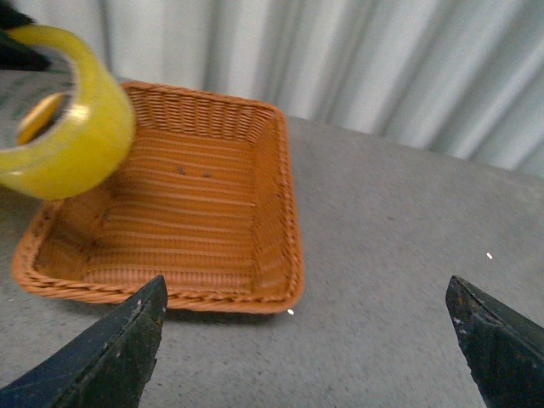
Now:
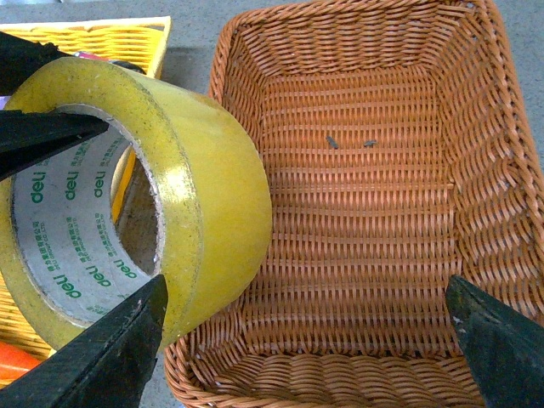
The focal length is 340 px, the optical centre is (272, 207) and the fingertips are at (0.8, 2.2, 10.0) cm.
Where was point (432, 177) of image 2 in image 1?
[243, 199]
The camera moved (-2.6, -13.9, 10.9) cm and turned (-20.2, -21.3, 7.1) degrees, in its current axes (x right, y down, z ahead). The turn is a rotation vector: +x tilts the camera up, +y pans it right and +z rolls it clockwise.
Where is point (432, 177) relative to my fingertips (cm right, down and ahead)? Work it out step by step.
Match in image 1: (243, 199)
Lens distortion: small
Without the rotation = (243, 199) rotated by (20.2, 21.3, -7.1) degrees = (367, 64)
Shift in y = 64 - 177 = -113 px
Pixels from centre = 64 - 207 = -143 px
Depth = (focal length * move down - pixels from centre * move ahead) / shift = (340 * (-13.9) - (-143) * 10.9) / (-113) = (-4726 - (-1558.7)) / (-113) = -3167.3 / (-113) = 28.0 cm
Right of the camera = (x - centre x) * depth / focal length = (432 - 272) * 28.0 / 340 = 13.2 cm
Down from the camera = (y - centre y) * depth / focal length = (177 - 207) * 28.0 / 340 = -2.5 cm
From the fingertips = (right, down, depth) - fingertips = (13.2, -2.5, 28.0) - (0.8, 2.2, 10.0) = (12.4, -4.7, 18.0) cm
Between the fingers? no
